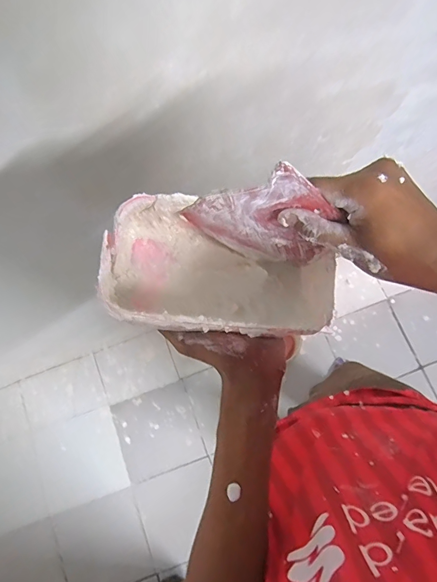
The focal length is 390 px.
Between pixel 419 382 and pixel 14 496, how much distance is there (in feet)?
5.197

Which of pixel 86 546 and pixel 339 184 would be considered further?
pixel 86 546

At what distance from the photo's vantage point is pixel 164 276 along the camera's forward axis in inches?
14.25

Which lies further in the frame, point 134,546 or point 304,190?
point 134,546

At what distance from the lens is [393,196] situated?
25.8 cm

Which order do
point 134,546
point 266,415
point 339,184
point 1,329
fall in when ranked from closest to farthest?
point 339,184
point 266,415
point 134,546
point 1,329

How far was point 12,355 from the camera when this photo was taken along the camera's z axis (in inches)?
62.12

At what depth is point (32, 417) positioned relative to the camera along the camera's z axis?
149.3 centimetres

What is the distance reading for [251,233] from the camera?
32.8 centimetres

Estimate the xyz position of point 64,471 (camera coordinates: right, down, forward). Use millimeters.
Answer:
(-565, 666, 1436)

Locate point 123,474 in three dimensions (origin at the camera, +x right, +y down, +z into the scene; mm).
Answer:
(-348, 674, 1427)

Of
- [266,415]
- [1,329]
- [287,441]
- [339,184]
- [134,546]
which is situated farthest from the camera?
[1,329]

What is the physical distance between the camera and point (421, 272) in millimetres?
278

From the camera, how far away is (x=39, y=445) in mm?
1462

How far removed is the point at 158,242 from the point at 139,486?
1313mm

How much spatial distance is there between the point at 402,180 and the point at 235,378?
0.667ft

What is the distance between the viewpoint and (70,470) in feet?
4.722

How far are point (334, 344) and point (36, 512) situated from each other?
1.275 metres

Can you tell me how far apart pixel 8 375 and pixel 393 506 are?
1614 mm

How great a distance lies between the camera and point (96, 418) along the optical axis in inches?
58.65

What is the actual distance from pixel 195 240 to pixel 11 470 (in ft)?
4.915

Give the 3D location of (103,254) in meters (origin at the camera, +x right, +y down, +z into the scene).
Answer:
(-0.084, -0.027, 0.286)

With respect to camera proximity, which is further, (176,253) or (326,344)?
(326,344)
